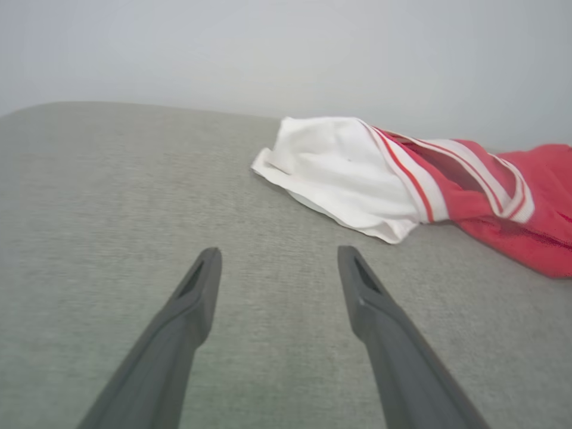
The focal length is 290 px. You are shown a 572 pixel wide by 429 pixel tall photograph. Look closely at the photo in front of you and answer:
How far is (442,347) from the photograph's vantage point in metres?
0.17

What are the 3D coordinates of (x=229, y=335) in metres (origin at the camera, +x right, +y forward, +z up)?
(-0.031, 0.159, -0.065)

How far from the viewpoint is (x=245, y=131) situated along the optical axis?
1.061 ft

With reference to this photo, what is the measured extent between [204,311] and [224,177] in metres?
0.19

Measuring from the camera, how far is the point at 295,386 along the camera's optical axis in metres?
0.15

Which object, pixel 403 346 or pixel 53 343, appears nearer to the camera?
pixel 403 346

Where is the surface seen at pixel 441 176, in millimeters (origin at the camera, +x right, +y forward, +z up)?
(118, 222, 29)

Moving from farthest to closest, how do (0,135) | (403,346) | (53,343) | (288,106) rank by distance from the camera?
1. (288,106)
2. (0,135)
3. (53,343)
4. (403,346)

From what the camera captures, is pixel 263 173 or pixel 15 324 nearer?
pixel 15 324

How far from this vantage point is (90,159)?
0.862 ft

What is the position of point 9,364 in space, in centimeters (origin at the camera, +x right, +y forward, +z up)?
(-13.7, 14.0, -7.5)

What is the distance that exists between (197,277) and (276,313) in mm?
92

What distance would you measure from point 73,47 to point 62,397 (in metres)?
0.47

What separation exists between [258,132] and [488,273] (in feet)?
0.81

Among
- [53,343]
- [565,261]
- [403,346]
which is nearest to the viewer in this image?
[403,346]

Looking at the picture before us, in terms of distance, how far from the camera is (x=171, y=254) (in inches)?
7.54

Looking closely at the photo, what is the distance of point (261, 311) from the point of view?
0.555 ft

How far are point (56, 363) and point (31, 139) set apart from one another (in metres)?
0.25

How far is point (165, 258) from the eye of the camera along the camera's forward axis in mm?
189

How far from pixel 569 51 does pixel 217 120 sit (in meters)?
0.55

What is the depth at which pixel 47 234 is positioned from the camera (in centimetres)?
19.6

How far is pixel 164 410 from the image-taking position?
0.193 feet
